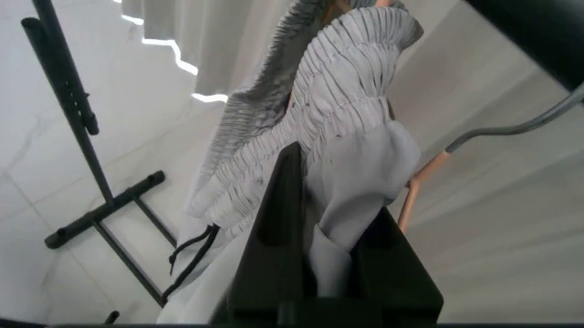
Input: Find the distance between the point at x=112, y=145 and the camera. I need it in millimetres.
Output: Roughly 1157mm.
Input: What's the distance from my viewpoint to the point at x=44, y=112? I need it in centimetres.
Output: That's 112.2cm.
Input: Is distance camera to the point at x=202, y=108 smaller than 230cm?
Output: Yes
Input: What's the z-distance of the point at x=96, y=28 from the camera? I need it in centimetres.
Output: That's 137.7cm.
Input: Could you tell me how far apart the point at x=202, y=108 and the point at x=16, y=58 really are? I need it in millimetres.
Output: Roughly 741mm.
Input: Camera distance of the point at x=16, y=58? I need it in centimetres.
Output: It's about 117.2cm away.
